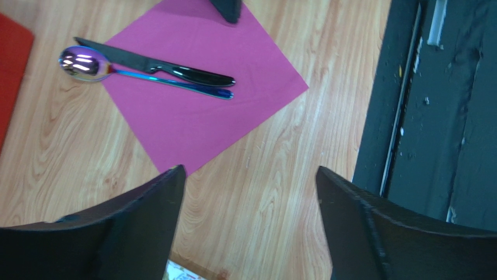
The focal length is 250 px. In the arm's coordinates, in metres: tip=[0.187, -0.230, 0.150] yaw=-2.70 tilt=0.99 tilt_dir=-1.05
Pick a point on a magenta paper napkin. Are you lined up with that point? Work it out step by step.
Magenta paper napkin: pixel (187, 125)
Going straight down, the gripper lands at: (266, 173)
Gap right in the image ~ -0.094 m
Gap up in the image ~ 0.057 m
Image right, in the arm's axes = (cos(yaw), sin(yaw)) = (cos(-2.70), sin(-2.70)) = (-0.904, -0.427)
Image up, in the arm's axes = (-sin(yaw), cos(yaw)) = (0.427, -0.904)
Move = gap right * image right + gap up * image up = -0.094 * (-0.904, -0.427) + 0.057 * (0.427, -0.904) = (0.109, -0.011) m
New position = tip + move = (0.187, -0.230) + (0.109, -0.011) = (0.296, -0.241) m
Distance to move = sqrt(0.109**2 + (-0.011)**2) = 0.110 m
Lined up (within 0.02 m)? 0.110 >= 0.02, so no
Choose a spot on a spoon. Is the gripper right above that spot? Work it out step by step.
Spoon: pixel (83, 62)
Going straight down, the gripper lands at: (266, 173)
Gap right in the image ~ -0.221 m
Gap up in the image ~ 0.131 m
Image right, in the arm's axes = (cos(yaw), sin(yaw)) = (cos(-2.70), sin(-2.70)) = (-0.904, -0.427)
Image up, in the arm's axes = (-sin(yaw), cos(yaw)) = (0.427, -0.904)
Move = gap right * image right + gap up * image up = -0.221 * (-0.904, -0.427) + 0.131 * (0.427, -0.904) = (0.256, -0.024) m
New position = tip + move = (0.187, -0.230) + (0.256, -0.024) = (0.443, -0.254) m
Distance to move = sqrt(0.256**2 + (-0.024)**2) = 0.257 m
Lined up (within 0.02 m)? 0.257 >= 0.02, so no
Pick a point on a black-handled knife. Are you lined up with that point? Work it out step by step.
Black-handled knife: pixel (130, 59)
Going straight down, the gripper lands at: (266, 173)
Gap right in the image ~ -0.169 m
Gap up in the image ~ 0.139 m
Image right, in the arm's axes = (cos(yaw), sin(yaw)) = (cos(-2.70), sin(-2.70)) = (-0.904, -0.427)
Image up, in the arm's axes = (-sin(yaw), cos(yaw)) = (0.427, -0.904)
Move = gap right * image right + gap up * image up = -0.169 * (-0.904, -0.427) + 0.139 * (0.427, -0.904) = (0.212, -0.053) m
New position = tip + move = (0.187, -0.230) + (0.212, -0.053) = (0.399, -0.283) m
Distance to move = sqrt(0.212**2 + (-0.053)**2) = 0.219 m
Lined up (within 0.02 m)? 0.219 >= 0.02, so no
